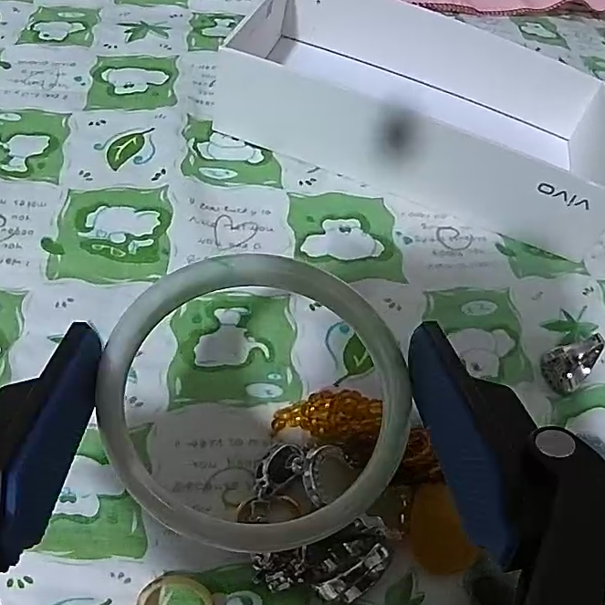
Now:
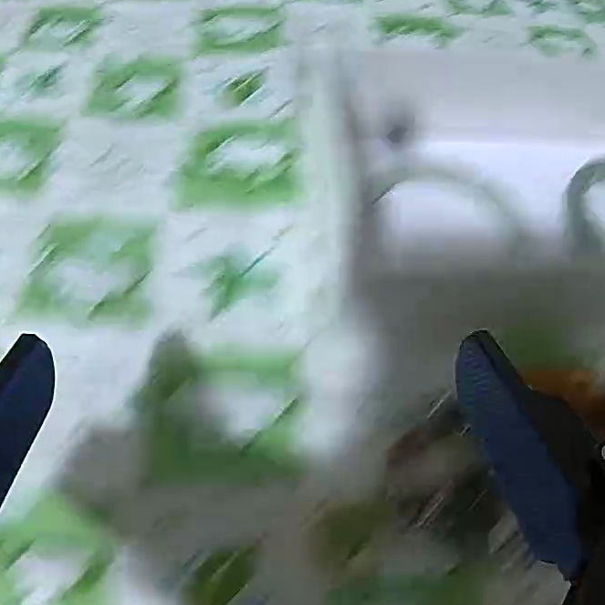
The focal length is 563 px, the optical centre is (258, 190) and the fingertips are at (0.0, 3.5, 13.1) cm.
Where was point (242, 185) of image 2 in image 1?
[112, 255]
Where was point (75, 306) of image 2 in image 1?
out of view
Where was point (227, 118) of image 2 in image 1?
[107, 180]
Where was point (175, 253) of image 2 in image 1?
[44, 322]
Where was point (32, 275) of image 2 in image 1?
out of view
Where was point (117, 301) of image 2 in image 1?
out of view
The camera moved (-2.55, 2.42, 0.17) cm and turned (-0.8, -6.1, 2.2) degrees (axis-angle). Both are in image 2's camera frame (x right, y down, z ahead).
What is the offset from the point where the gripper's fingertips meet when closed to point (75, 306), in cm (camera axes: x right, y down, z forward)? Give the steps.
In image 1: out of view, so can't triangulate
Depth by eye ≈ 16.9 cm
Right of the camera ≈ -5.8 cm
Down from the camera ≈ 3.7 cm
From the fingertips = (right, down, depth) - fingertips = (-5.8, 3.7, 16.9) - (0.0, 3.5, 13.1) = (-5.8, 0.2, 3.8) cm
If I closed now, would that point be between the fingertips? no
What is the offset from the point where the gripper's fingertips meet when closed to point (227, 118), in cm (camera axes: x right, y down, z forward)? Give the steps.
In image 1: (107, 180)
Lens distortion: small
With the camera's turn undone = (107, 180) rotated by (0.8, 6.1, -2.2) degrees = (169, 177)
Shift in y = 177 - 118 = 59 px
Pixels from centre = 177 - 190 = -13 px
Depth = (focal length * move down - pixels from centre * move ahead) / shift = (563 * 2.42 - (-13) * 0.17) / 59 = (1362.46 - (-2.21)) / 59 = 1364.67 / 59 = 23.1 cm
Right of the camera = (x - centre x) * depth / focal length = (227 - 258) * 23.1 / 563 = -1.3 cm
Down from the camera = (y - centre y) * depth / focal length = (118 - 190) * 23.1 / 563 = -3.0 cm
From the fingertips = (right, down, depth) - fingertips = (-1.3, -3.0, 23.1) - (0.0, 3.5, 13.1) = (-1.3, -6.5, 10.0) cm
If I closed now, would that point be between the fingertips? no
